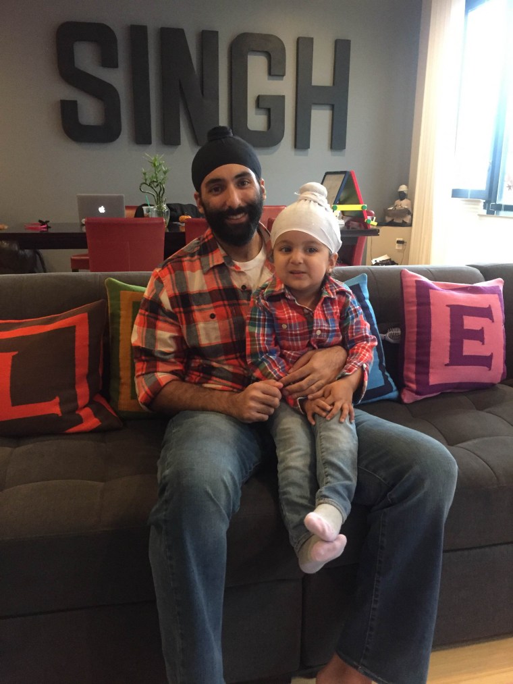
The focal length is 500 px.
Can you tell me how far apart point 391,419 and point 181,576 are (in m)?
0.85

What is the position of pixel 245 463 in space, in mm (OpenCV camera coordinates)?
(-26, 285, 1186)

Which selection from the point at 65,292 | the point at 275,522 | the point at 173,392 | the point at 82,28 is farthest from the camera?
the point at 82,28

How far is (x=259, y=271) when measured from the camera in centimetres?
148

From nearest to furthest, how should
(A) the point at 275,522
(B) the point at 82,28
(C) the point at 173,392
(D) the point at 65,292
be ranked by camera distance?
(A) the point at 275,522 < (C) the point at 173,392 < (D) the point at 65,292 < (B) the point at 82,28

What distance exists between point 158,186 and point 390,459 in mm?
3172

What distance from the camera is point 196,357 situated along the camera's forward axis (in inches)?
56.2

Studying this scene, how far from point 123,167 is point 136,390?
343 cm

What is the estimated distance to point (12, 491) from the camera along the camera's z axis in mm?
1158

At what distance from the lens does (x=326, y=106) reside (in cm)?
462

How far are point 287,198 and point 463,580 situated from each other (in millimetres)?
4091

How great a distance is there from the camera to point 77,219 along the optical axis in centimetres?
450

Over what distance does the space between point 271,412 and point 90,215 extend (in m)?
2.79

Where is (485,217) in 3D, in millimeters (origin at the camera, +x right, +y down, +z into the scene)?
(1872, -1014, 4121)

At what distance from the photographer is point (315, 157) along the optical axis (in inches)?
186

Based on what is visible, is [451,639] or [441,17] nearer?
[451,639]

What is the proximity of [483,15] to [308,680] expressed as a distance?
488cm

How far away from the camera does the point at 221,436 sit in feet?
3.85

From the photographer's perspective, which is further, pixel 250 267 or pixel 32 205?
pixel 32 205

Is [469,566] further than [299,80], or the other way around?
[299,80]

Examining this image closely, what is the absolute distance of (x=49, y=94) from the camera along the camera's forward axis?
4184mm

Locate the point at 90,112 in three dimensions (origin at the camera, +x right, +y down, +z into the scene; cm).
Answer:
(-140, -194, 427)

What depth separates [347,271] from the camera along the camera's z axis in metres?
1.84
